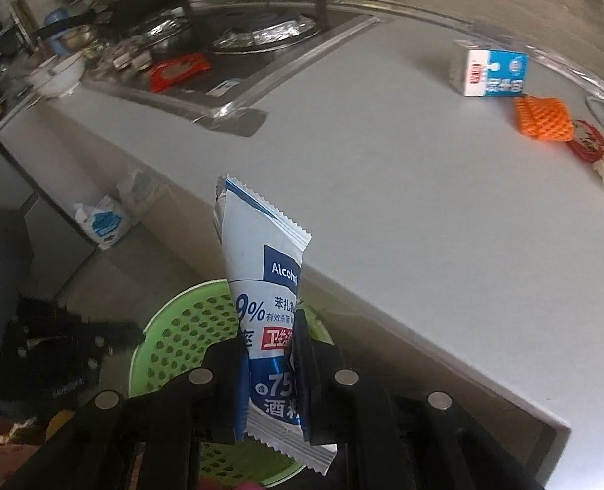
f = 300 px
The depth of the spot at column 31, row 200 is 917 mm.
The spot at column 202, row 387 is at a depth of 71 mm.
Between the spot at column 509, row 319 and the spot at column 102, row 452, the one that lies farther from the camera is the spot at column 509, row 319.
